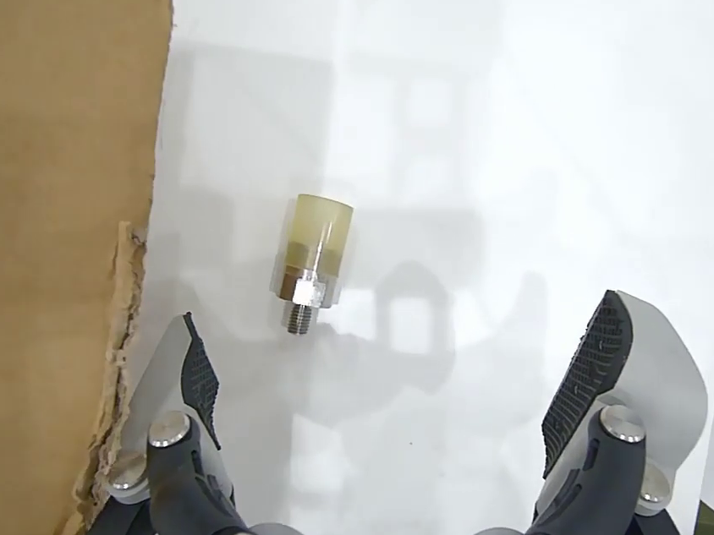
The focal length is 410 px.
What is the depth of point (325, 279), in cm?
18.0
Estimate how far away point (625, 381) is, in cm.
8.0
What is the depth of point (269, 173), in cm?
18.8
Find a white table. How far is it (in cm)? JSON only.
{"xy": [475, 24], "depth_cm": 18.5}
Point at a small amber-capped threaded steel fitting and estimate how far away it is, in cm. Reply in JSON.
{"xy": [312, 260], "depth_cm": 17.6}
